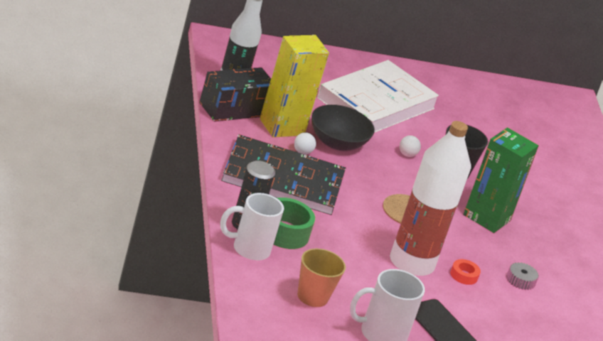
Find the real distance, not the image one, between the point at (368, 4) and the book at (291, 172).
1.9 ft
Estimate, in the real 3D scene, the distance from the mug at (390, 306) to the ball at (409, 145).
2.1 ft
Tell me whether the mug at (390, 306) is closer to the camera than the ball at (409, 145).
yes
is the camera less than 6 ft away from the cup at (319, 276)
no
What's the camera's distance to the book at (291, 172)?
13.4 ft
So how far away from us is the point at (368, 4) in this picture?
14.8 ft
